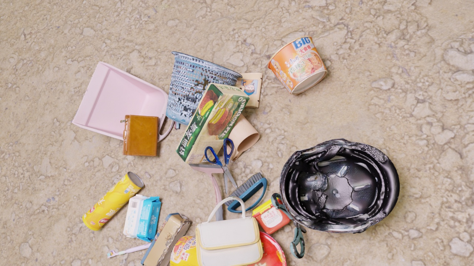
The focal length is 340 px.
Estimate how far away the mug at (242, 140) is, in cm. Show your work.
Edge pixels: (230, 159), (259, 133)
Real size across the line of sight ≈ 11.8 cm
Size in pixels = √((259 − 230)² + (159 − 133)²) = 39 px
Distance = focal length × real size ÷ size in pixels = 340 × 11.8 ÷ 39 = 102.9 cm
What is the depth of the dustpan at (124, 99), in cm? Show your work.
Edge pixels: (85, 91), (162, 125)
Real size across the line of sight ≈ 27.2 cm
Size in pixels = √((162 − 85)² + (125 − 91)²) = 84 px
Distance = focal length × real size ÷ size in pixels = 340 × 27.2 ÷ 84 = 110.1 cm
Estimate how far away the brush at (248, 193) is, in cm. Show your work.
Edge pixels: (228, 210), (266, 178)
Real size across the line of sight ≈ 14.2 cm
Size in pixels = √((266 − 228)² + (210 − 178)²) = 50 px
Distance = focal length × real size ÷ size in pixels = 340 × 14.2 ÷ 50 = 96.6 cm
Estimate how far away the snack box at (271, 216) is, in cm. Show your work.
Edge pixels: (261, 204), (280, 228)
Real size across the line of sight ≈ 8.5 cm
Size in pixels = √((280 − 261)² + (228 − 204)²) = 31 px
Distance = focal length × real size ÷ size in pixels = 340 × 8.5 ÷ 31 = 93.2 cm
